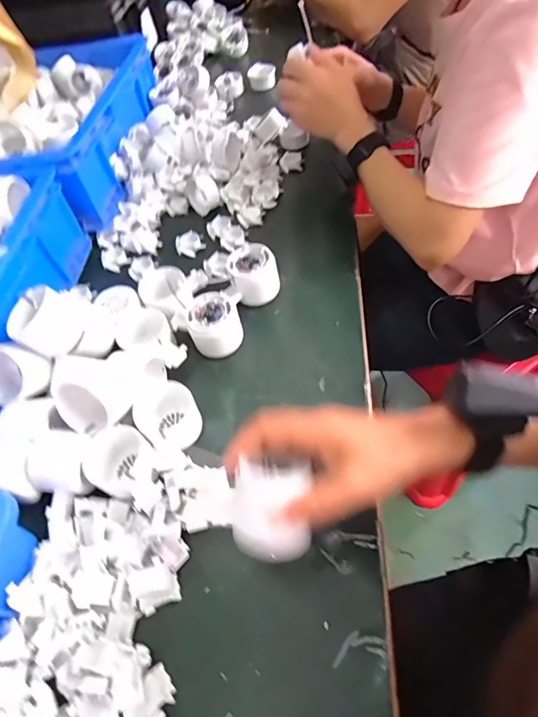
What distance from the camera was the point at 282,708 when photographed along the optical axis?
30.2 cm

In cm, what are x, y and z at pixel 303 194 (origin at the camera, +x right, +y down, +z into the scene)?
(5.4, -24.9, 65.3)

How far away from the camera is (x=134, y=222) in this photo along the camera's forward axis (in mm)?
641

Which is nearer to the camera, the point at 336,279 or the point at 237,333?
the point at 237,333

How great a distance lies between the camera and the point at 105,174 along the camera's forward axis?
659 mm

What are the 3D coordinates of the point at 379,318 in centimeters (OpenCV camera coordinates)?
(19.2, -6.9, 72.6)

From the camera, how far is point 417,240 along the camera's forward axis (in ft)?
1.668

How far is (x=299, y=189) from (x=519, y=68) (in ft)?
1.036

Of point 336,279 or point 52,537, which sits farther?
point 336,279

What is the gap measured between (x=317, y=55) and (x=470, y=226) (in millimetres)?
310

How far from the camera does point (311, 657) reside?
0.318 m

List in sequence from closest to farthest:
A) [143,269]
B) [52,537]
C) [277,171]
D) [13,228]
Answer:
[52,537], [13,228], [143,269], [277,171]

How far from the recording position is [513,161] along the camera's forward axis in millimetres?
450

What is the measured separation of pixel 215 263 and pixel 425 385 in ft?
1.614

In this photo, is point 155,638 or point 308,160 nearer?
point 155,638

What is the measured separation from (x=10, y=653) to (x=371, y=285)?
0.645 meters

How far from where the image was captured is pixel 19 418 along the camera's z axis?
0.426 meters

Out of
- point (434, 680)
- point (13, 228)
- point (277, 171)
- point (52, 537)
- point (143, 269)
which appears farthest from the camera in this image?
point (277, 171)

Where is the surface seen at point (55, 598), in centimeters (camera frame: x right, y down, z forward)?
(-17.5, 19.7, 34.3)

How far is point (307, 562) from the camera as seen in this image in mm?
352

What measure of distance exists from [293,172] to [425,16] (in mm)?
754

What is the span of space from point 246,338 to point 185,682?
0.339 meters

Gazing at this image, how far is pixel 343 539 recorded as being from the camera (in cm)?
35.9
